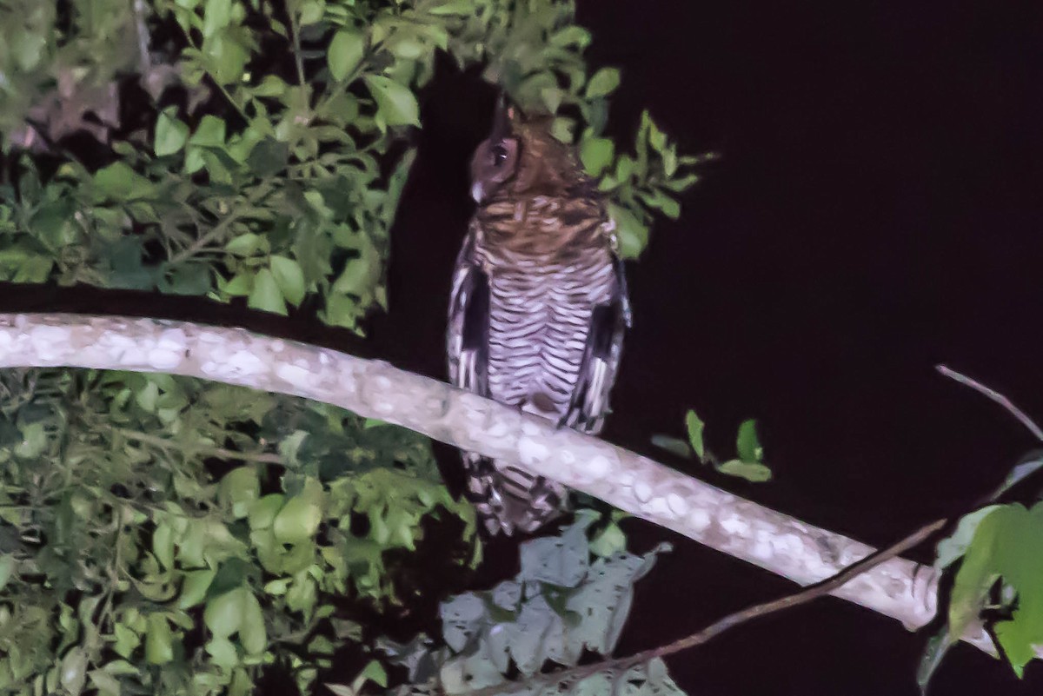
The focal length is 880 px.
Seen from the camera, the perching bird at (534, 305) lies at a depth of 87 centimeters.
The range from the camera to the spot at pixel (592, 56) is 78 centimeters.
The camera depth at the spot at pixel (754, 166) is 77 centimeters.
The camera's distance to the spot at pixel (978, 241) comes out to 74 centimeters.
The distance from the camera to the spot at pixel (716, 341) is 79 centimeters.
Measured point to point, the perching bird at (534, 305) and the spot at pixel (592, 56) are 24 centimeters apart.
